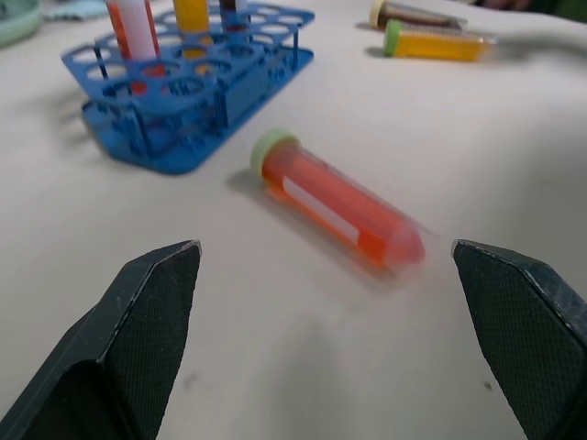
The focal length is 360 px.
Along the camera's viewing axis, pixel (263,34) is 12.2 in out.
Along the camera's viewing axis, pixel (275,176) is 8.2 in out.
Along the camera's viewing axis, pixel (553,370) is 2.4 in out.
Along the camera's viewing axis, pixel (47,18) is 18.7 in out.
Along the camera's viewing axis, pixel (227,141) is 10.5 in out.
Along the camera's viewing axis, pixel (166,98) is 8.8 in out.
